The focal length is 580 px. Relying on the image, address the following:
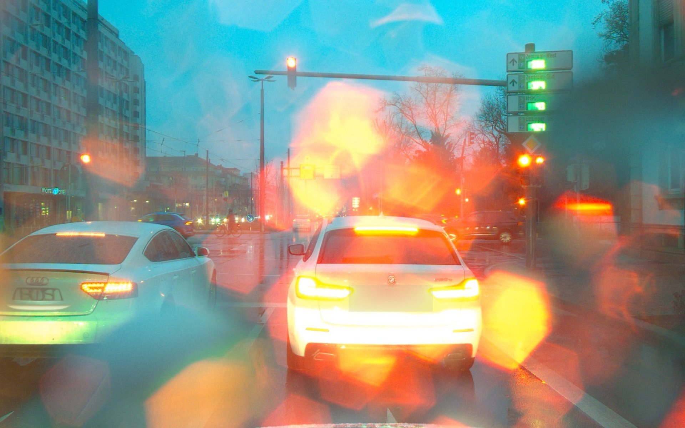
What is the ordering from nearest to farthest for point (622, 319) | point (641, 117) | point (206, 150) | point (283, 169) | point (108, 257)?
point (108, 257) → point (622, 319) → point (641, 117) → point (206, 150) → point (283, 169)

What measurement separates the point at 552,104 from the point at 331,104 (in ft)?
176

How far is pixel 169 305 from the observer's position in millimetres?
6018

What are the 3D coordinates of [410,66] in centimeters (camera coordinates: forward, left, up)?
(486, -52, 116)

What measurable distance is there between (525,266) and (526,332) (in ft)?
1.66

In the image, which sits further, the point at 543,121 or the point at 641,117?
the point at 641,117

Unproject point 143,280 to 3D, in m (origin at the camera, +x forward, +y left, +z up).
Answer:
(5.36, 1.90, -0.62)

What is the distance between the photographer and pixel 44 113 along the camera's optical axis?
75.7 m

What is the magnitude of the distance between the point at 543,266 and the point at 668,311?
17.1ft

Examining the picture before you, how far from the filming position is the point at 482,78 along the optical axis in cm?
1645

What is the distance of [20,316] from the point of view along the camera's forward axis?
4928 millimetres

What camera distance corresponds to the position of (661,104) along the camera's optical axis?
1715cm

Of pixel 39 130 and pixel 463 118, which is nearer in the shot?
pixel 463 118

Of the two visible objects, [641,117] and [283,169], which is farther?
[283,169]

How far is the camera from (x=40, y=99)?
74.9m

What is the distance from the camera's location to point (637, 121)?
15555 mm

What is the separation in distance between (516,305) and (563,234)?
34811 mm

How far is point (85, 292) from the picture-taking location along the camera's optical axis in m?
5.00

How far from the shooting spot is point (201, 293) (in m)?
7.30

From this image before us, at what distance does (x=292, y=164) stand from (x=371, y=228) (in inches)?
2547

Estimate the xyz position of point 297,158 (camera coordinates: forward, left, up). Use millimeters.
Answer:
(68975, 6017, 5938)

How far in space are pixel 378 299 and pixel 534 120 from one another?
42.2 ft

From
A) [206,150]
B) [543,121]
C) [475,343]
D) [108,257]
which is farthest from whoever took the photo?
[206,150]
